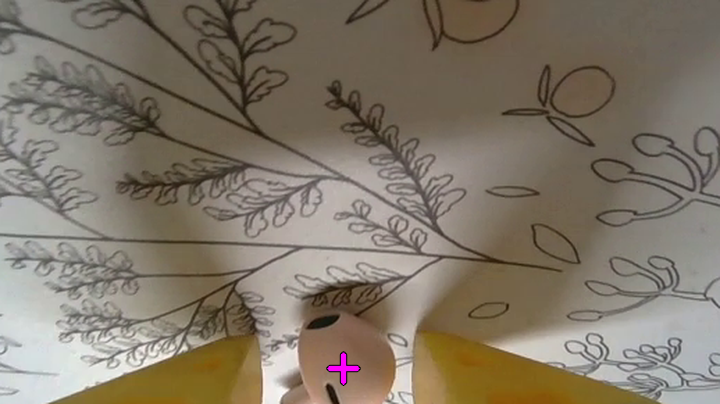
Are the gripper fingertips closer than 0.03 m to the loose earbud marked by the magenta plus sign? yes
